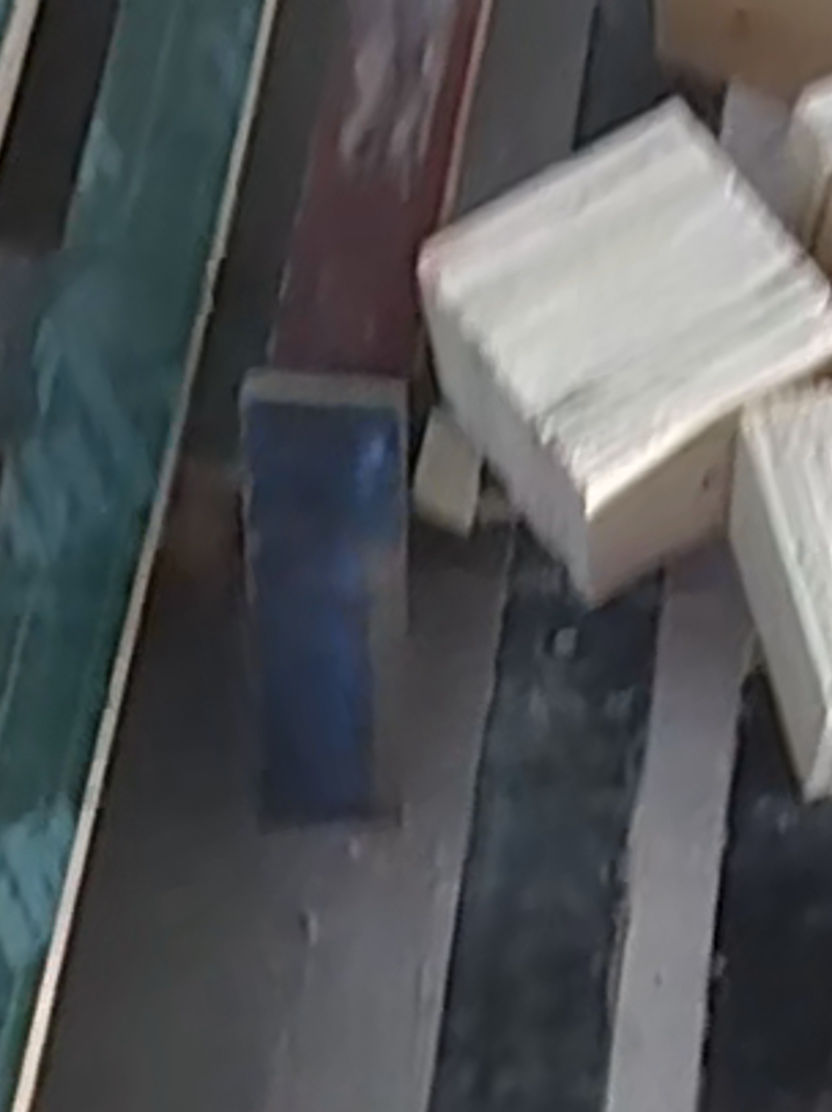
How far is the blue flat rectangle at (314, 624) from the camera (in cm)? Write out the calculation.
Edge pixels: (322, 373), (322, 822)
Actual span ≈ 15.9 cm
Span in pixels = 822 - 373 = 449 px
Focal length ≈ 1760 px
Distance from the camera = focal length * actual span / span in pixels = 1760 * 15.9 / 449 = 62.3 cm
